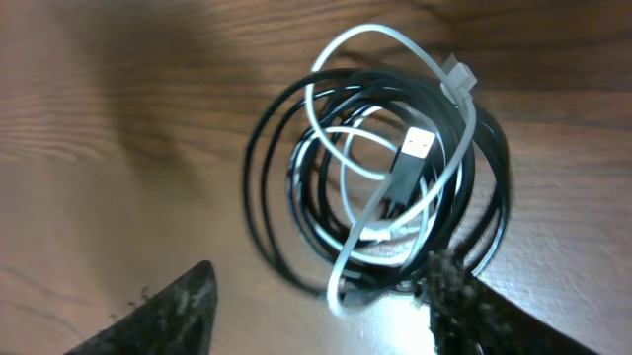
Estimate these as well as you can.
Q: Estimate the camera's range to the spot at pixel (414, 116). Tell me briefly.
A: Somewhere near 15.9 centimetres.
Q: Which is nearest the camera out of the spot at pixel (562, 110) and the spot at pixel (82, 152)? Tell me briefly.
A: Going with the spot at pixel (562, 110).
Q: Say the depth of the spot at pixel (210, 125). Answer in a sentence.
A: Its depth is about 24.5 centimetres.
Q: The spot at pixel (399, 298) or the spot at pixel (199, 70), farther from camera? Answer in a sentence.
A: The spot at pixel (199, 70) lies farther out.
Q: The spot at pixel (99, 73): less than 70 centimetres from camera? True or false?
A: True
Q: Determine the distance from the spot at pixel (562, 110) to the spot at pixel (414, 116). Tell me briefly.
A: Estimated: 6.2 centimetres.
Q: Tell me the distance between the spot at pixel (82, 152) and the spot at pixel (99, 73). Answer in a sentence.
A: It's about 9.5 centimetres.
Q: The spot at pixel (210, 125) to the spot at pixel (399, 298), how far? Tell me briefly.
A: approx 17.9 centimetres
